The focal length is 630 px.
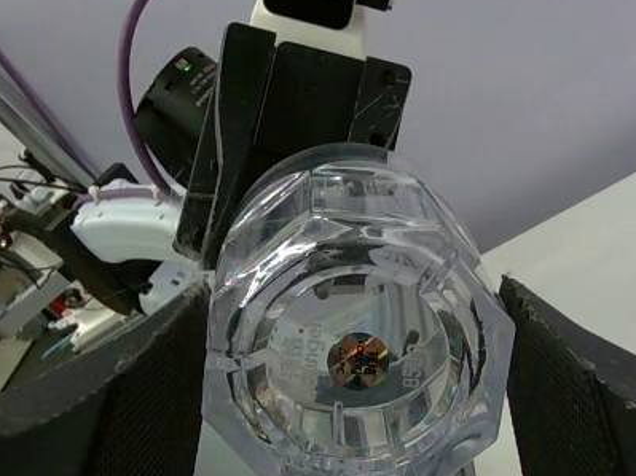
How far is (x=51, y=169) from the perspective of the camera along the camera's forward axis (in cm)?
82.4

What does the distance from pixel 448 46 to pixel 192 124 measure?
0.470m

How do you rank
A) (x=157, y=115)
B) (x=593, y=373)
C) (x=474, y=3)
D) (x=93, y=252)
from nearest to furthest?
1. (x=593, y=373)
2. (x=157, y=115)
3. (x=93, y=252)
4. (x=474, y=3)

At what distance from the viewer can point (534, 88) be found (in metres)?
0.743

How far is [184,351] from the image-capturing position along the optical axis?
120mm

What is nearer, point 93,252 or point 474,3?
point 93,252

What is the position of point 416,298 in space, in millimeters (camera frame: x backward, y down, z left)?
(-140, 14, -23)

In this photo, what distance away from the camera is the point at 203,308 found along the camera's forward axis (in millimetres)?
134

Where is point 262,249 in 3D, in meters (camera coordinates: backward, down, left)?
(-0.148, 0.002, 0.013)

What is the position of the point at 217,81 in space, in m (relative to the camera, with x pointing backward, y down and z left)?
(-0.250, -0.063, 0.040)

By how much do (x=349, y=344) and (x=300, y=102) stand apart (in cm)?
14.4

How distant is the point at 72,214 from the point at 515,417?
497 mm

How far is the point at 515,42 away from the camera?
0.714 meters

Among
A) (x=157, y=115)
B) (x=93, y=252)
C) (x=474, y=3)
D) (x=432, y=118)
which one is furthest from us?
(x=432, y=118)

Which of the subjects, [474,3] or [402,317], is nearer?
[402,317]

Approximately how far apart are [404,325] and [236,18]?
0.650 m

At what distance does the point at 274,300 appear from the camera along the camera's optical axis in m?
0.141

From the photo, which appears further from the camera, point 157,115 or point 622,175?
point 622,175

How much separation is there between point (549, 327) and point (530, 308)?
0.012m

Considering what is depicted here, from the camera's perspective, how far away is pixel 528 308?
122 mm

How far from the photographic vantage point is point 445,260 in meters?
0.139

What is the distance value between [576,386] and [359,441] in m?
0.071

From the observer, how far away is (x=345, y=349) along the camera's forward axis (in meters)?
0.147
